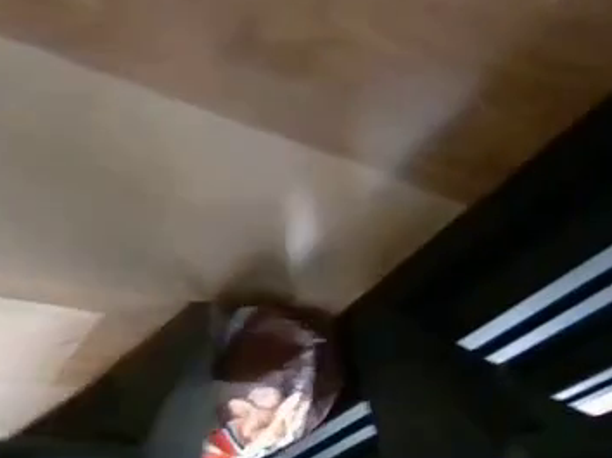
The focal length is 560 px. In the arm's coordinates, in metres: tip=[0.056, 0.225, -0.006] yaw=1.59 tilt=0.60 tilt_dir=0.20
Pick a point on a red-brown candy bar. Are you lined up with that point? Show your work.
Red-brown candy bar: at (265, 388)
Where the gripper would land, going straight down: (294, 323)
Offset right in the image ≈ -0.008 m
Offset up in the image ≈ 0.002 m
Image right, in the arm's axes = (cos(yaw), sin(yaw)) = (cos(1.59), sin(1.59)) = (-0.019, 1.000)
Image up, in the arm's axes = (-sin(yaw), cos(yaw)) = (-1.000, -0.019)
Move = offset right × image right + offset up × image up = -0.008 × (-0.019, 1.000) + 0.002 × (-1.000, -0.019) = (-0.002, -0.008) m
Goal = tip + move = (0.056, 0.225) + (-0.002, -0.008) = (0.054, 0.217) m
Length of the move = √((-0.002)² + (-0.008)²) = 0.008 m
Lined up (within 0.02 m)? 0.008 < 0.02, so yes
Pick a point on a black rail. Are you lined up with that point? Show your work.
Black rail: at (507, 291)
Where the gripper would land, going straight down: (294, 323)
Offset right in the image ≈ 0.031 m
Offset up in the image ≈ 0.019 m
Image right, in the arm's axes = (cos(yaw), sin(yaw)) = (cos(1.59), sin(1.59)) = (-0.019, 1.000)
Image up, in the arm's axes = (-sin(yaw), cos(yaw)) = (-1.000, -0.019)
Move = offset right × image right + offset up × image up = 0.031 × (-0.019, 1.000) + 0.019 × (-1.000, -0.019) = (-0.020, 0.031) m
Goal = tip + move = (0.056, 0.225) + (-0.020, 0.031) = (0.036, 0.256) m
Length of the move = √((-0.020)² + 0.031²) = 0.037 m
Lined up (within 0.02 m)? 0.037 ≥ 0.02, so no
